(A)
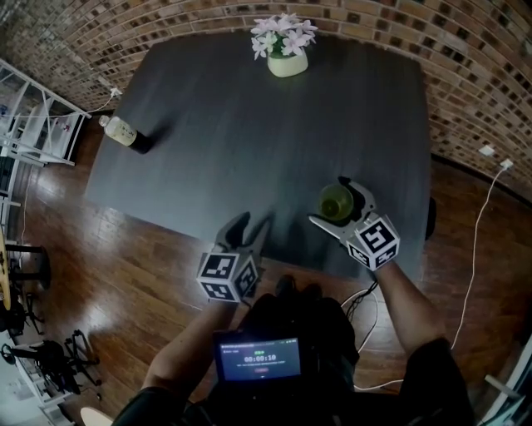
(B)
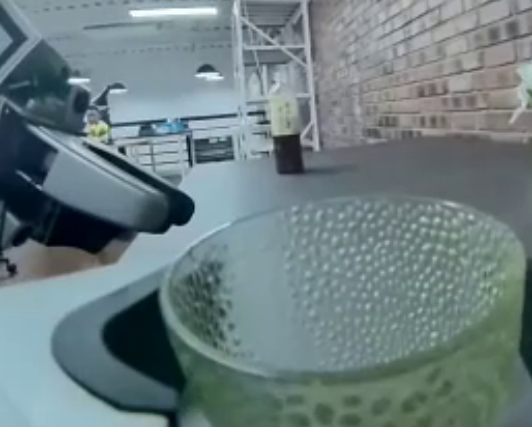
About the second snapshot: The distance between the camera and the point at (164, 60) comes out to 4.73 m.
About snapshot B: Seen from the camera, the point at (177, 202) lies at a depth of 0.23 m.
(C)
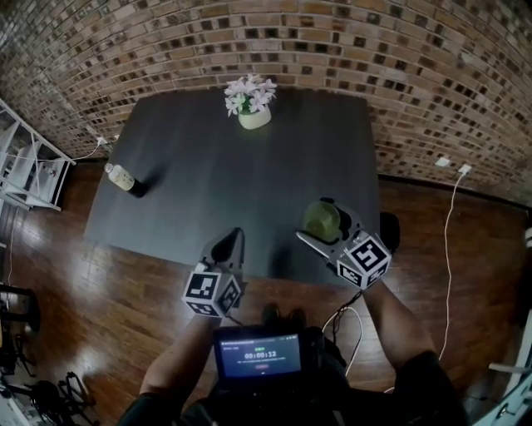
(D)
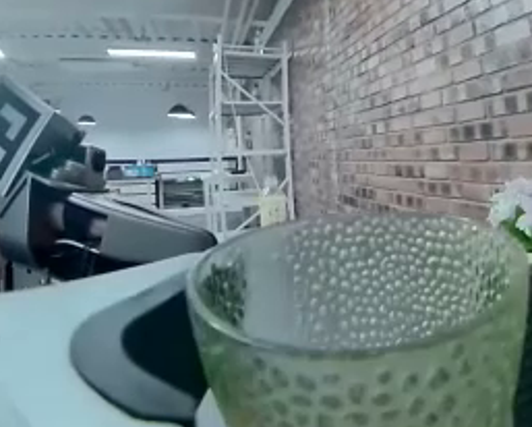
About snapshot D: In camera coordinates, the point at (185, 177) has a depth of 5.20 m.
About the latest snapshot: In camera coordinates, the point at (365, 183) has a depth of 1.44 m.
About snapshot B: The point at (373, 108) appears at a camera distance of 1.42 m.
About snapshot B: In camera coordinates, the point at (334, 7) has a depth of 1.66 m.
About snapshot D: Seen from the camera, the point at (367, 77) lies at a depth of 1.26 m.
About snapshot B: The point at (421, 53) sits 0.91 m from the camera.
